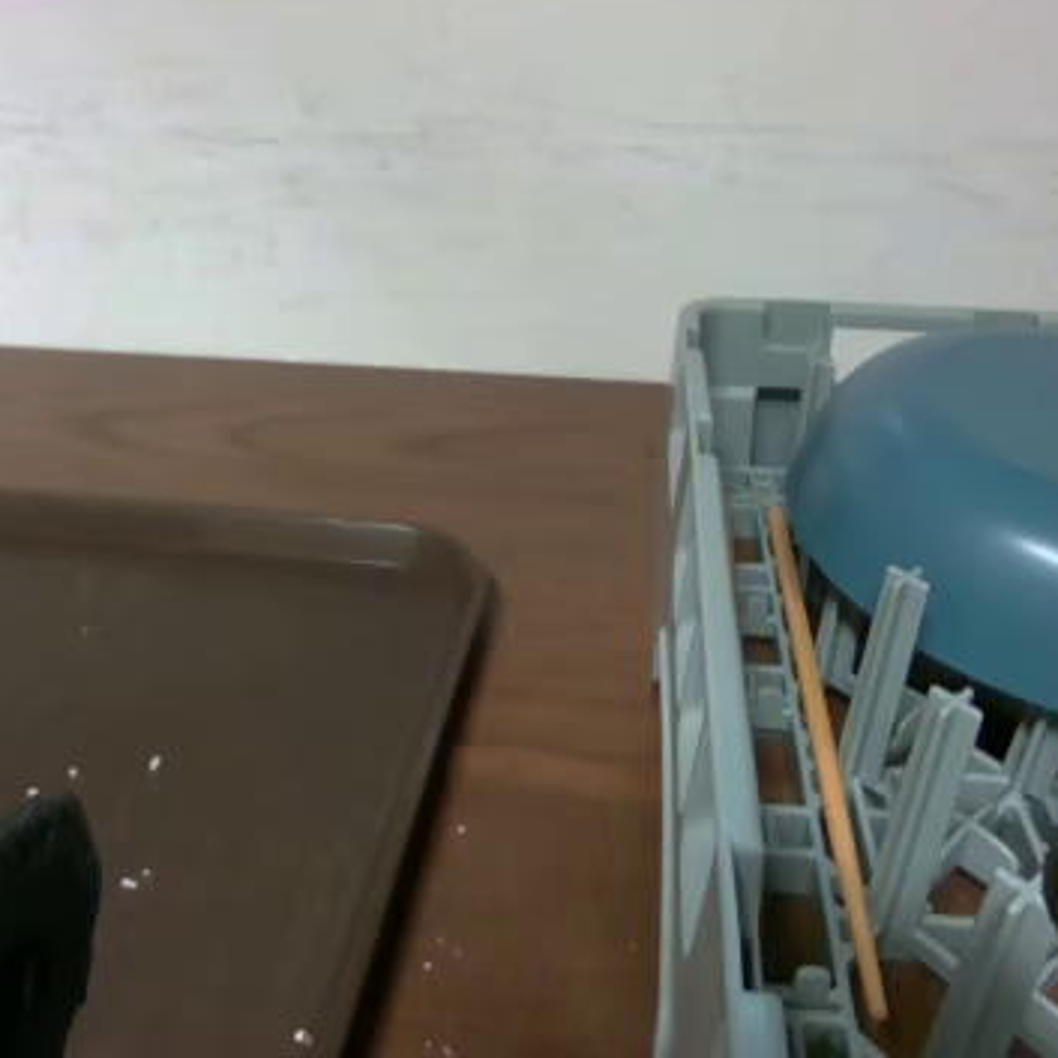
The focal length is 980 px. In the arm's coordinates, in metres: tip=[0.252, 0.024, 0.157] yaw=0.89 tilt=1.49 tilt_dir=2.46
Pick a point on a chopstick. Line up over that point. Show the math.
Chopstick: pixel (816, 696)
Going straight down, the gripper lands: below the picture
Error right in the picture ≈ 0.087 m
Error up in the picture ≈ 0.196 m
Picture right, in the arm's axes = (cos(yaw), sin(yaw)) = (cos(0.89), sin(0.89)) = (0.629, 0.777)
Picture up, in the arm's axes = (-sin(yaw), cos(yaw)) = (-0.777, 0.629)
Move = error right × picture right + error up × picture up = 0.087 × (0.629, 0.777) + 0.196 × (-0.777, 0.629) = (-0.098, 0.191) m
New position = tip + move = (0.252, 0.024) + (-0.098, 0.191) = (0.154, 0.215) m
Distance to move = √((-0.098)² + 0.191²) = 0.215 m
Lined up before the move (within 0.02 m)? 0.215 ≥ 0.02, so no
